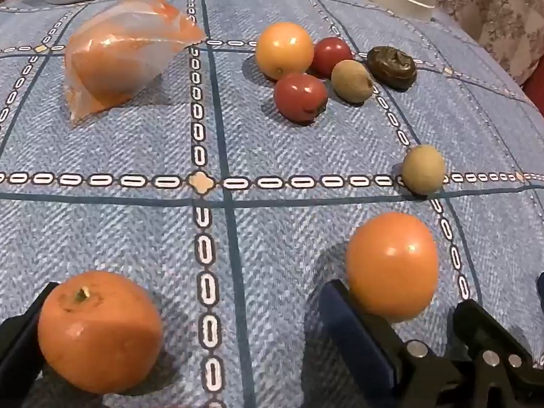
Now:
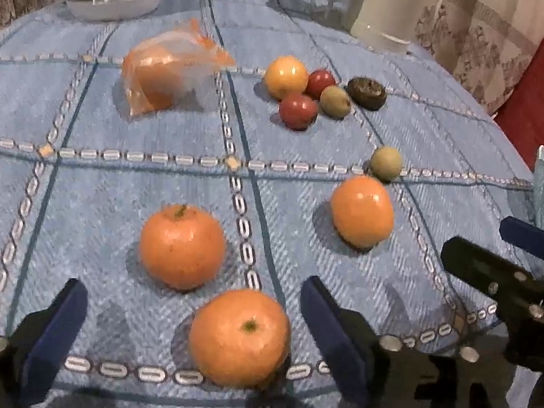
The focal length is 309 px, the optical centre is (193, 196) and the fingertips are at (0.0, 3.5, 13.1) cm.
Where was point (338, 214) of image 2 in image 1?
[353, 272]
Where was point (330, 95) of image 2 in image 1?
[345, 72]
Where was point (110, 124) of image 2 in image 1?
[49, 133]
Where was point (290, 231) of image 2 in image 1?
[279, 291]
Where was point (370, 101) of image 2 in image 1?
[396, 79]
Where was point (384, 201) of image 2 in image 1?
[425, 250]
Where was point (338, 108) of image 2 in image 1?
[356, 90]
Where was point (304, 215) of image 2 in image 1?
[302, 263]
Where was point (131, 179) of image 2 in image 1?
[61, 214]
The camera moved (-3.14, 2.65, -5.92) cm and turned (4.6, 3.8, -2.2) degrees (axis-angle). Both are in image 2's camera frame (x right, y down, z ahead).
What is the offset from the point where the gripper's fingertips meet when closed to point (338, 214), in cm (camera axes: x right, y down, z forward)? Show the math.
Match in image 1: (353, 272)
Lens distortion: noticeable, but triangulation still works here
With the camera's turn undone = (353, 272) rotated by (-4.6, -3.8, 2.2) degrees = (328, 302)
Shift in y = 302 - 214 = 88 px
Pixels from centre = 302 - 196 = 106 px
Depth = (focal length · move down - pixels from centre · move ahead) / shift = (309 · 2.65 - 106 · (-5.92)) / 88 = (818.85 - (-627.52)) / 88 = 1446.37 / 88 = 16.4 cm
Right of the camera ≈ 8.3 cm
Down from the camera ≈ 1.0 cm
Offset = (right, down, depth) - fingertips = (8.3, 1.0, 16.4) - (0.0, 3.5, 13.1) = (8.3, -2.5, 3.3) cm
Would closing now pinch that exact spot? no
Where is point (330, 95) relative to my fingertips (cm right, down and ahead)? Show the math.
Match in image 1: (345, 72)
Lens distortion: noticeable, but triangulation still works here
With the camera's turn undone = (345, 72) rotated by (-4.6, -3.8, 2.2) degrees = (321, 108)
Shift in y = 108 - 95 = 13 px
Pixels from centre = 108 - 196 = -88 px
Depth = (focal length · move down - pixels from centre · move ahead) / shift = (309 · 2.65 - (-88) · (-5.92)) / 13 = (818.85 - 520.96) / 13 = 297.89 / 13 = 22.9 cm
Right of the camera ≈ 11.4 cm
Down from the camera ≈ -8.5 cm
Offset = (right, down, depth) - fingertips = (11.4, -8.5, 22.9) - (0.0, 3.5, 13.1) = (11.4, -12.0, 9.8) cm
Would closing now pinch that exact spot? no
